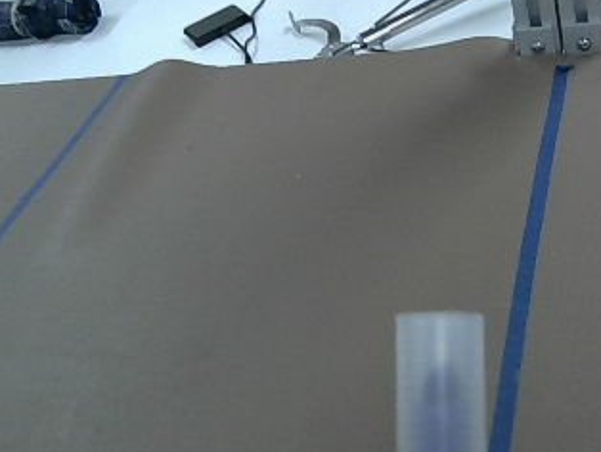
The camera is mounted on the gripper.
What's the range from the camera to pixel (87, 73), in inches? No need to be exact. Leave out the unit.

41

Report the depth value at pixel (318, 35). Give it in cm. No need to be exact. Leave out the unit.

94

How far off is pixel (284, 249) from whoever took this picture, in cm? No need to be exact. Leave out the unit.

55

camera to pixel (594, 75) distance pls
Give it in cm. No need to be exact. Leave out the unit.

57

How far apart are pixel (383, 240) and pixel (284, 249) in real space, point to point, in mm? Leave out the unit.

64

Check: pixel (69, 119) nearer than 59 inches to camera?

Yes.

